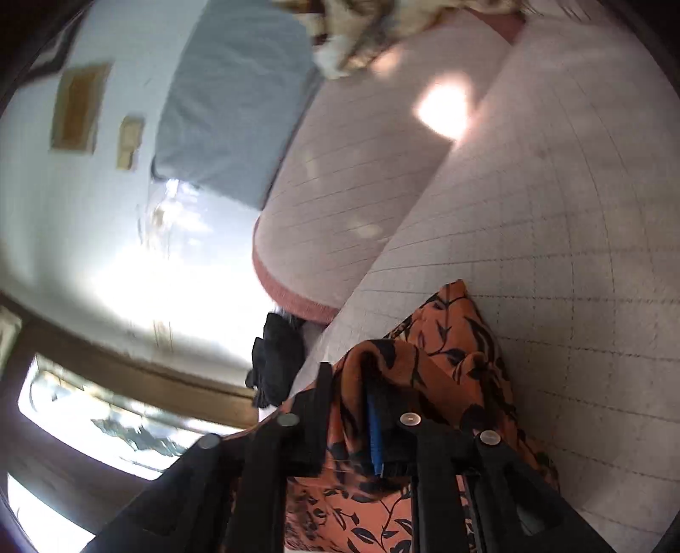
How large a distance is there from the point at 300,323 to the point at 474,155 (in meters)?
0.521

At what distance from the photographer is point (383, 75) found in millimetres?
273

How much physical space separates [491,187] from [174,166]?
25.20 inches

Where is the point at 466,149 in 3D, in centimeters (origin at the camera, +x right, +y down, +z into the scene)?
(15.7, -18.4, 26.5)

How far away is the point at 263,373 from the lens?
23.78 inches

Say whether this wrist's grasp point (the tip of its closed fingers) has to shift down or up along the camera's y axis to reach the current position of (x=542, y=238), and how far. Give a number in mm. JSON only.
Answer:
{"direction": "up", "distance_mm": 81}

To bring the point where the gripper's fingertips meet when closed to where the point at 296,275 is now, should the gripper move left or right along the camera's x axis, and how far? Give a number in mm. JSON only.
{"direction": "left", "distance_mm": 92}

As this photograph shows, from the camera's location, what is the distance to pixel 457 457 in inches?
2.38

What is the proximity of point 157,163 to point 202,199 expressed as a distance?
0.234 metres

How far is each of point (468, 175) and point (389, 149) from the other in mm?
144

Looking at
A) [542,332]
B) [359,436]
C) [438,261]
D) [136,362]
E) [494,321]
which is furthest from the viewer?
[136,362]

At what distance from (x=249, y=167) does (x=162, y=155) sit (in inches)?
9.62

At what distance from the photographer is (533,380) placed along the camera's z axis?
0.139 metres

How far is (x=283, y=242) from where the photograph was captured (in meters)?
0.497

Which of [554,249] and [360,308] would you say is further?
[360,308]

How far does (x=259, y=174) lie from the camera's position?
0.493m

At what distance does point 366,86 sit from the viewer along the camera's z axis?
290 millimetres

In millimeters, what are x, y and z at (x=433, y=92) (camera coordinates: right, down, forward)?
(131, -292, 273)

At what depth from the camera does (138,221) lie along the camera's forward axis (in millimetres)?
705

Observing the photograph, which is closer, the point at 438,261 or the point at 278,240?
the point at 438,261

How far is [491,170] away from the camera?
0.221 meters

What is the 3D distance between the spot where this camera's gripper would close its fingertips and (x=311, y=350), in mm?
447

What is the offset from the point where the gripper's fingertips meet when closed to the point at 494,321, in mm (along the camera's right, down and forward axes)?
(123, -15, 57)

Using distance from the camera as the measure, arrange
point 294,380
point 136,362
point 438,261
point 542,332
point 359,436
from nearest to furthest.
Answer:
point 359,436 < point 542,332 < point 438,261 < point 294,380 < point 136,362

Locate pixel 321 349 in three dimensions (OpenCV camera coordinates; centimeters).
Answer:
(-4.0, 10.8, 51.7)

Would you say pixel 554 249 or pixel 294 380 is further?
pixel 294 380

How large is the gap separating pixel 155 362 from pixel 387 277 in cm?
123.6
